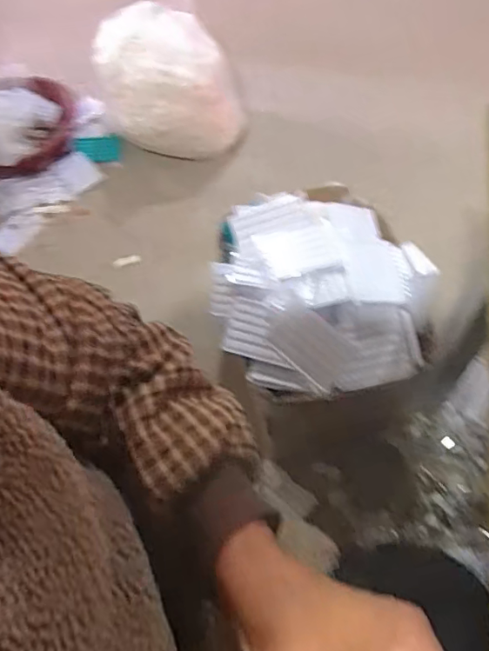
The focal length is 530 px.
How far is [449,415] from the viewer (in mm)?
905

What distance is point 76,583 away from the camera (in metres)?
0.237

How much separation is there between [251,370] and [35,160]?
99.4cm

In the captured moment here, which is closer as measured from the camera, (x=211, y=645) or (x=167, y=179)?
(x=211, y=645)

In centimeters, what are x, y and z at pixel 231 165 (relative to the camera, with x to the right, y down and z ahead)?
(-3.4, -43.8, 139.0)

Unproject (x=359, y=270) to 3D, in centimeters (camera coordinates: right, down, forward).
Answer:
(19.1, -9.3, 85.7)

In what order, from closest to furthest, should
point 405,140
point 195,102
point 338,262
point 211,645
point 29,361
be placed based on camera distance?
point 29,361 → point 211,645 → point 338,262 → point 195,102 → point 405,140

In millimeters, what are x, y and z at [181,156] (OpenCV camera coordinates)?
(-175, -475, 1430)

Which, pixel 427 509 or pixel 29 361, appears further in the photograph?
pixel 427 509

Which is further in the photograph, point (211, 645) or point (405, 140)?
point (405, 140)

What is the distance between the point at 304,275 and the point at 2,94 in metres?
1.090

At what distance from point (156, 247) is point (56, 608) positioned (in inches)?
47.47

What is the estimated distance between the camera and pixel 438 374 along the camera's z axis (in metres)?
0.904

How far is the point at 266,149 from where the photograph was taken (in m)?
1.362

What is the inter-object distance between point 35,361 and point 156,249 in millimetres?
1127

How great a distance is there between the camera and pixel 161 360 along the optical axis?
1.247ft

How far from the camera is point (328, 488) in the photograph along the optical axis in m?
1.066

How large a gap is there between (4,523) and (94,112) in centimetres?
160.2

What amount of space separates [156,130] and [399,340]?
2.797ft

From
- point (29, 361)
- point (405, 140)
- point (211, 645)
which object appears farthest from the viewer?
point (405, 140)

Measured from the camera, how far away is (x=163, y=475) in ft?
1.077

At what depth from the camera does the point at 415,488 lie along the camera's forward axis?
0.896 m

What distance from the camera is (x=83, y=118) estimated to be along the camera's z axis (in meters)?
1.554
